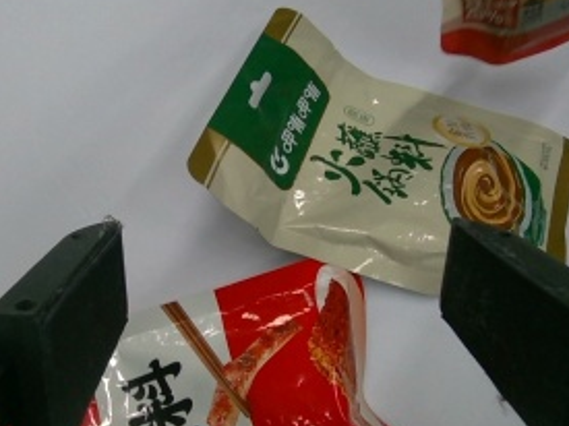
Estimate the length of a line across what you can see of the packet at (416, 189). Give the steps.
Actual size ~ 17.3 cm
Opposite edges: (223, 99), (562, 258)
Apparent size = sqrt((562 - 223)**2 + (258 - 99)**2) = 374 px
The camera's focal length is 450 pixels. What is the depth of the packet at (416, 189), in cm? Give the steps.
Distance = focal length * actual size / apparent size = 450 * 17.3 / 374 = 20.8 cm
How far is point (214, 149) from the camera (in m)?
0.19
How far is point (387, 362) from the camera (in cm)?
18.9
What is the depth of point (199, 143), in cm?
18.5
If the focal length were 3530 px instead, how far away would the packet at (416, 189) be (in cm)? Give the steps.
Distance = focal length * actual size / apparent size = 3530 * 17.3 / 374 = 163.3 cm
